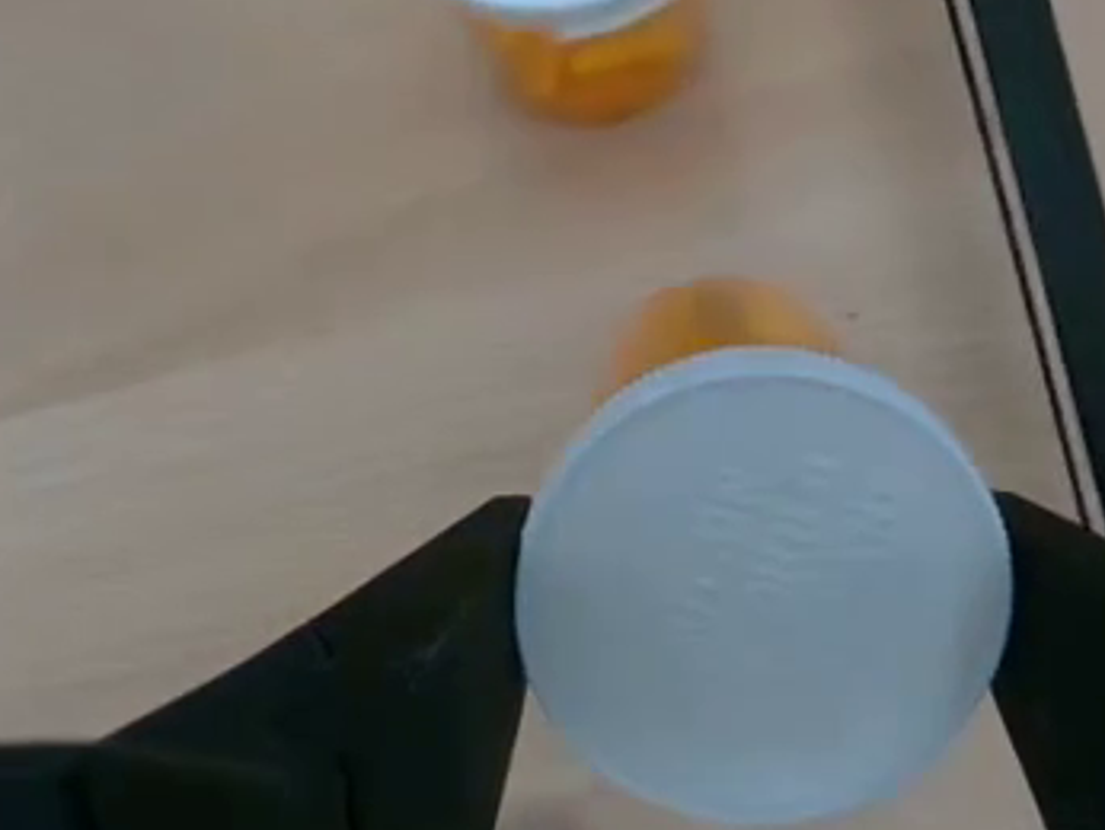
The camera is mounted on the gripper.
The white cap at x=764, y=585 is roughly 4.1 cm across.
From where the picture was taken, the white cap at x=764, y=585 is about 8.5 cm away.
